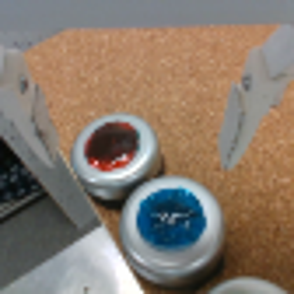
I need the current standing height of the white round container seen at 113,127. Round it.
4 centimeters
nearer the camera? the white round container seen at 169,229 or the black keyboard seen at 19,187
The white round container
